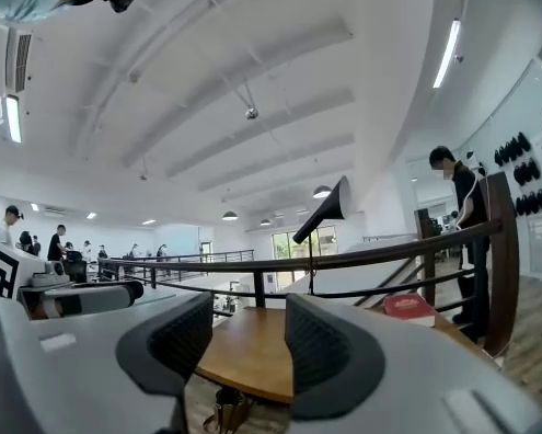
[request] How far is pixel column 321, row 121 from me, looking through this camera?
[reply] 372.2 centimeters, roughly.
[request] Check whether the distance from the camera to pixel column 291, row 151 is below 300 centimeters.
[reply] No.
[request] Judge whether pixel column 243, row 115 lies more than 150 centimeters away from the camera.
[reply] Yes.
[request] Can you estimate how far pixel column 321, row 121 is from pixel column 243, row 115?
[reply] The distance is about 189.6 centimeters.
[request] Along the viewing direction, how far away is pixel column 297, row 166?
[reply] Approximately 561.1 centimeters.
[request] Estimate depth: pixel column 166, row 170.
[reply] The camera is 476.5 centimeters from pixel column 166, row 170.
